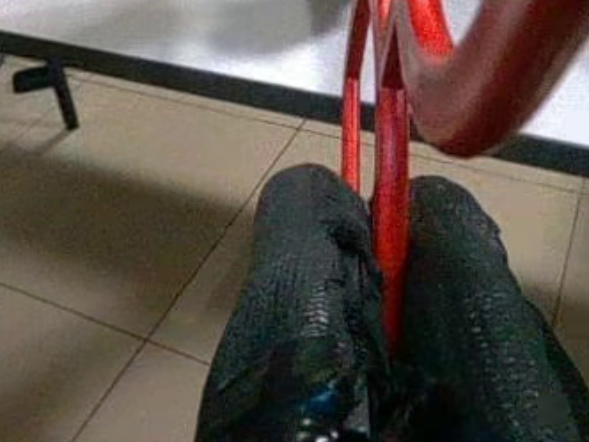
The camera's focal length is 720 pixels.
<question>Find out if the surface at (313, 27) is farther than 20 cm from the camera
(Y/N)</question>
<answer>Y</answer>
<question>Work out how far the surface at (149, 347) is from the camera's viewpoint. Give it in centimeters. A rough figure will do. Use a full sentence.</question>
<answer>Measured from the camera, the surface at (149, 347) is 108 cm away.</answer>
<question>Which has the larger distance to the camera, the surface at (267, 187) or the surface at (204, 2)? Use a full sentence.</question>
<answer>From the camera's viewpoint, the farther of the surface at (267, 187) and the surface at (204, 2) is the surface at (204, 2).</answer>
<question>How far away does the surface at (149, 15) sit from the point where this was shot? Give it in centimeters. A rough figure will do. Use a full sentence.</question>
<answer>The depth of the surface at (149, 15) is 37 cm.</answer>
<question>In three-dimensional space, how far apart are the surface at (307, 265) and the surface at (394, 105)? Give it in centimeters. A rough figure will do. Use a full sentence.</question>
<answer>The surface at (394, 105) lies at a distance from the surface at (307, 265) of about 2 cm.</answer>
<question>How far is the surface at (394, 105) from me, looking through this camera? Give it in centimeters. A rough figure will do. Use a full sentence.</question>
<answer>The image puts the surface at (394, 105) at a depth of 8 cm.</answer>
